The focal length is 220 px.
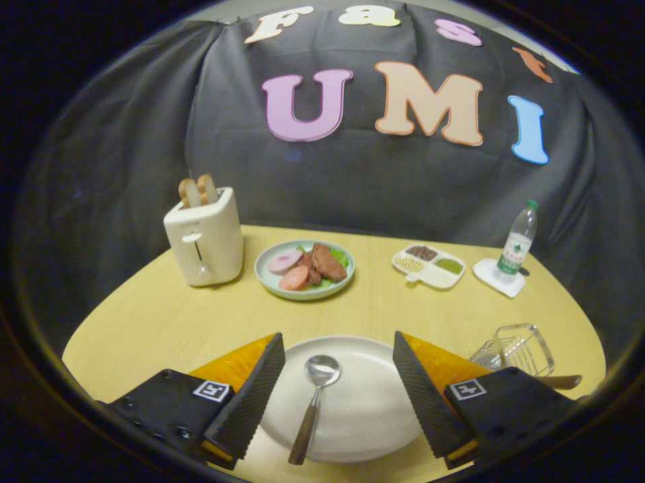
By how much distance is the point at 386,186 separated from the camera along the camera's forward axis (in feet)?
2.07

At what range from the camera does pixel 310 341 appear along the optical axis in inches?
9.93

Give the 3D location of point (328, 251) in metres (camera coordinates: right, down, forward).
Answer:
(0.012, 0.026, 0.485)

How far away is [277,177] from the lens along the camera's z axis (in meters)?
0.69

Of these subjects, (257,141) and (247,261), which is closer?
(247,261)

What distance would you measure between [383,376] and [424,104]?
2.448ft

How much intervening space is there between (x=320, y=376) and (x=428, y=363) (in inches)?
7.09

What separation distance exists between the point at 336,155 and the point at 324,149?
0.146 feet

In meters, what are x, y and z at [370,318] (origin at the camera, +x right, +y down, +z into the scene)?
(0.076, 0.144, 0.330)

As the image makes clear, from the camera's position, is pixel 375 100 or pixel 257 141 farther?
pixel 257 141

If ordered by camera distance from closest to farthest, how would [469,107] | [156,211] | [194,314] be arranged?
[194,314], [469,107], [156,211]

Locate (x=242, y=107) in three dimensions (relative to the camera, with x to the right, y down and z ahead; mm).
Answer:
(-288, -525, 582)

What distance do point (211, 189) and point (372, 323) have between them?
0.44 metres

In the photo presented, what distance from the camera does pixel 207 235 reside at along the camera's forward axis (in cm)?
35.1

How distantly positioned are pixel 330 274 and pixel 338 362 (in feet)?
0.66

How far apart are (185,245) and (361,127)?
0.57m

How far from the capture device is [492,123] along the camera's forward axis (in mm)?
433

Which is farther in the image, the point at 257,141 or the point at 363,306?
the point at 257,141

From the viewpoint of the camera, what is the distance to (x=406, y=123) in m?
0.52

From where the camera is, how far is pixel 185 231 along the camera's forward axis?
1.099 ft

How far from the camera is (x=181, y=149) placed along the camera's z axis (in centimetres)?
67.2

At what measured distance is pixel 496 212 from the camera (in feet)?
1.86

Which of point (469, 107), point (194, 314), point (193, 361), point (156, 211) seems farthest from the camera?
point (156, 211)
